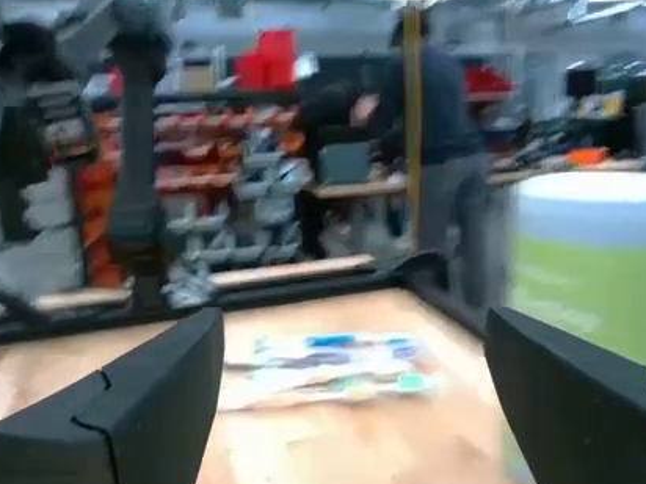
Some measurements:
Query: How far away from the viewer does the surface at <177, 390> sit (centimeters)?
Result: 7.7 cm.
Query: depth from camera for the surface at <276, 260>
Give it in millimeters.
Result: 2396 mm.
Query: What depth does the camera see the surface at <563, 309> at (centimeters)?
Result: 31.2 cm.
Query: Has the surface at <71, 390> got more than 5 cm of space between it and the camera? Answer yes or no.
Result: Yes.
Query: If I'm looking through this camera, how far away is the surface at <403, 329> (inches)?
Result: 25.1 in.
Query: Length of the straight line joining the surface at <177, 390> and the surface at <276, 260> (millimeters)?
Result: 2329 mm.
